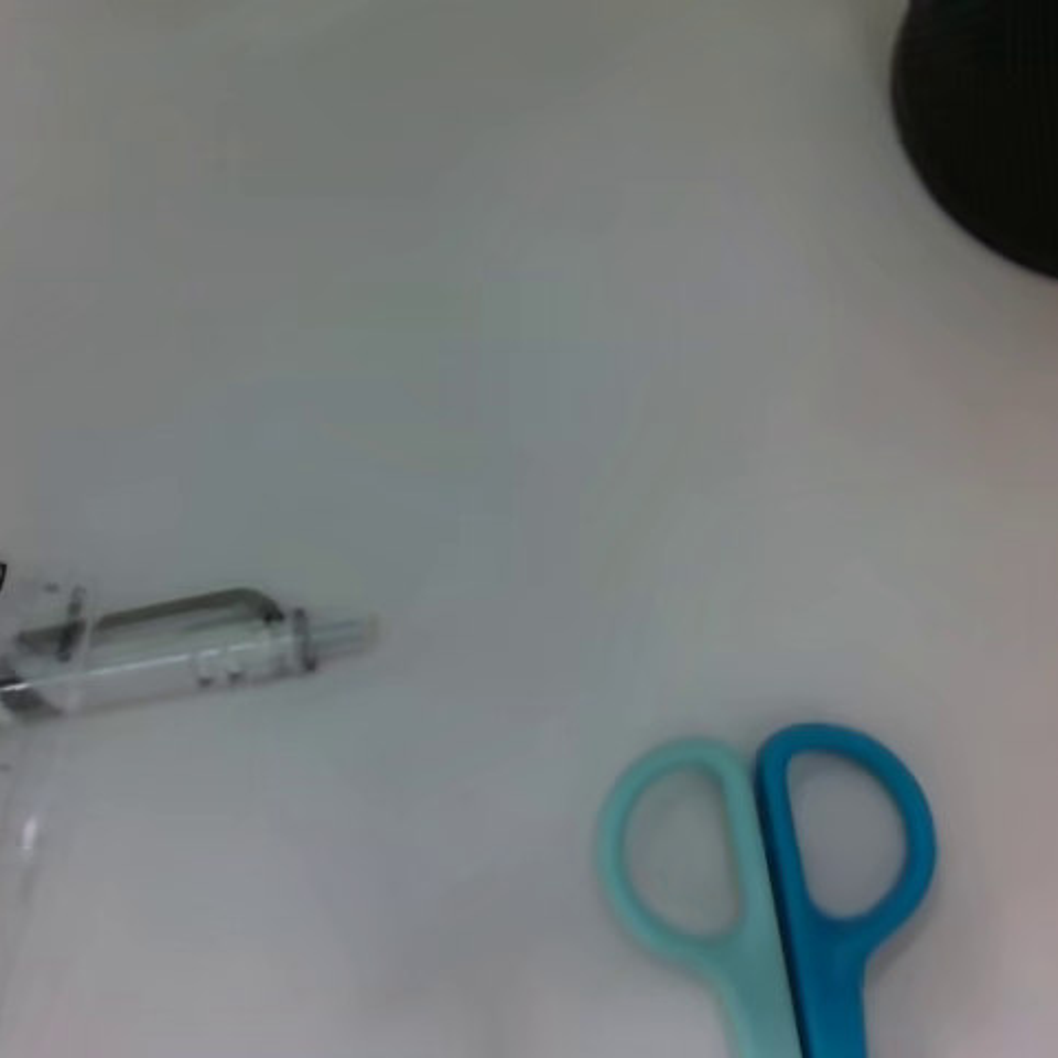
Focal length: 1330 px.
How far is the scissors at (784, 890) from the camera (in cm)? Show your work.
True size ≈ 5.0 cm
Endpoints: (605, 890), (926, 890)
Apparent size = 926 - 605 = 321 px
Distance from the camera = focal length · true size / apparent size = 1330 · 5.0 / 321 = 20.7 cm
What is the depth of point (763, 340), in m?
0.239
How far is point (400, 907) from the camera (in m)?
0.216
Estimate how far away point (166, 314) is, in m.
0.247
